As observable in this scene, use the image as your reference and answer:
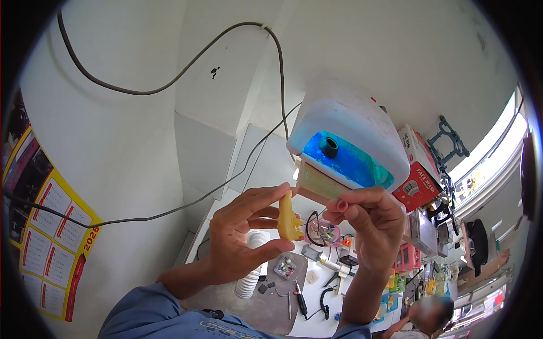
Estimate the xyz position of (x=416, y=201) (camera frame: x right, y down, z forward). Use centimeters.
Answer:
(30.7, 5.3, 26.2)

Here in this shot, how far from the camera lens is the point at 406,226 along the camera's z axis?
261mm

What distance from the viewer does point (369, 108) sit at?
9.24 inches

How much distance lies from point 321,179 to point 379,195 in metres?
0.103

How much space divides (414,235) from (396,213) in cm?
19.8

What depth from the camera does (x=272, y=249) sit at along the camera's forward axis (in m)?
0.160

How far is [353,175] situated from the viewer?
25.7cm

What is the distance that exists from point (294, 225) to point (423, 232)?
12.03 inches

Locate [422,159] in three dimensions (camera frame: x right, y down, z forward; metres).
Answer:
(0.295, -0.033, 0.238)

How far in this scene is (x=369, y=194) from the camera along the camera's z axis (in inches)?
5.75

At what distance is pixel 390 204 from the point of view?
0.147 meters

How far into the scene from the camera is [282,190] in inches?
6.75

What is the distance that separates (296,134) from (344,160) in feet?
0.346

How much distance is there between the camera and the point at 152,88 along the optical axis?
0.329m

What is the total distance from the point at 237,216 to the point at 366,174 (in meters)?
0.232

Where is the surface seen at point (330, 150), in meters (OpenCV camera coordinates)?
(0.096, -0.040, 0.257)

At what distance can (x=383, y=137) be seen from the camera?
7.40 inches
